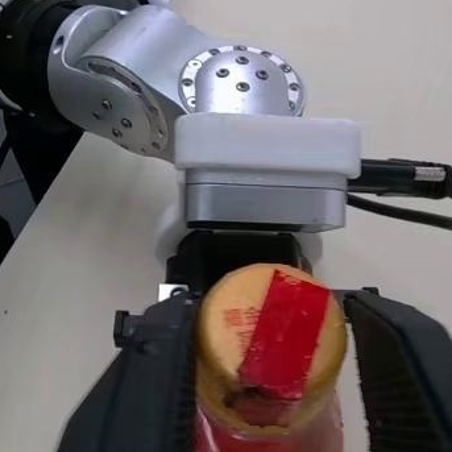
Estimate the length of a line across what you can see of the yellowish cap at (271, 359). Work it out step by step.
Real span ≈ 3.2 cm
Opposite edges: (271, 264), (271, 432)
Apparent span = 432 - 264 = 168 px
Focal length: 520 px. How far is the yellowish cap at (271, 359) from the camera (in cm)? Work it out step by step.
Distance from the camera = focal length · real span / apparent span = 520 · 3.2 / 168 = 9.9 cm
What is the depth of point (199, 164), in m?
0.143
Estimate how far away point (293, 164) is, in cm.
14.3
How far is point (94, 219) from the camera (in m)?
0.338
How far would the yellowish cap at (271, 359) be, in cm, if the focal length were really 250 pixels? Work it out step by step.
Distance from the camera = focal length · real span / apparent span = 250 · 3.2 / 168 = 4.8 cm
